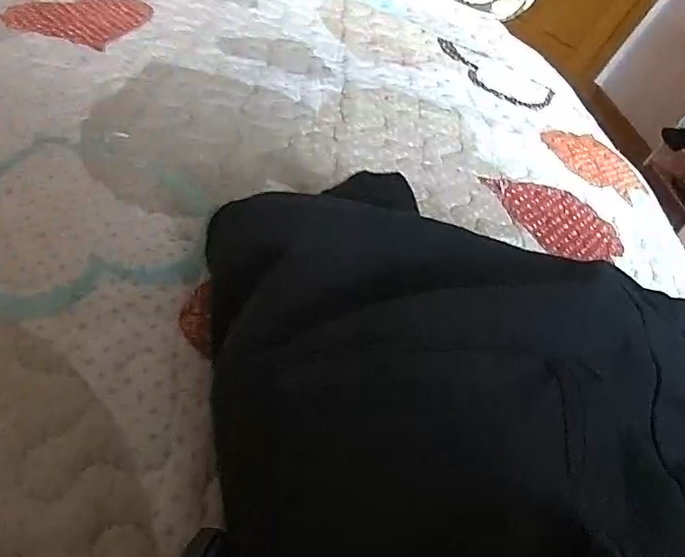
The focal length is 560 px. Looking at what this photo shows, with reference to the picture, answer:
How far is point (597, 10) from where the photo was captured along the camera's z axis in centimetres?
265.5

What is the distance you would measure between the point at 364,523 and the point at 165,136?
174mm

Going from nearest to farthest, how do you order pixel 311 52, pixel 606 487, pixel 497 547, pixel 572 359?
1. pixel 497 547
2. pixel 606 487
3. pixel 572 359
4. pixel 311 52

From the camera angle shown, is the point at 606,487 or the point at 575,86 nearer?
the point at 606,487

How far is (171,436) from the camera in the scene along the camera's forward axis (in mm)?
129

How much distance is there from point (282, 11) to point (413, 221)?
0.923 ft

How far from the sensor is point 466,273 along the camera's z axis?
153mm

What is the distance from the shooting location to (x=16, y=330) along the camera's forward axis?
0.433 ft

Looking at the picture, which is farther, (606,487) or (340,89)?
(340,89)

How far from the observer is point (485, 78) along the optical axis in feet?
1.357

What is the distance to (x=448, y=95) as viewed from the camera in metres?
0.359

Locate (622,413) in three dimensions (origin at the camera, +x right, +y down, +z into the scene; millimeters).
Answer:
(77, 35, 137)

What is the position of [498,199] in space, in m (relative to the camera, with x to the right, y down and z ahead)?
(0.078, -0.042, 0.276)

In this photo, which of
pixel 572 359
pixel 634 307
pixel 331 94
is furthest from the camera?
pixel 331 94

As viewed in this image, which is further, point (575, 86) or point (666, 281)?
point (575, 86)

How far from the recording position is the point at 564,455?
12.1cm

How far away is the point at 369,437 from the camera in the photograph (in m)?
0.114

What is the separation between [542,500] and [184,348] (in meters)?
0.101

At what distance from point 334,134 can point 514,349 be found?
16.0cm

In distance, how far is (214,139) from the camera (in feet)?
0.737

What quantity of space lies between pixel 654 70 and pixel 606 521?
3146 millimetres

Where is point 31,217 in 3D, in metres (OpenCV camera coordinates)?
(-0.101, -0.025, 0.161)

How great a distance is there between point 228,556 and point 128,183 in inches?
5.34
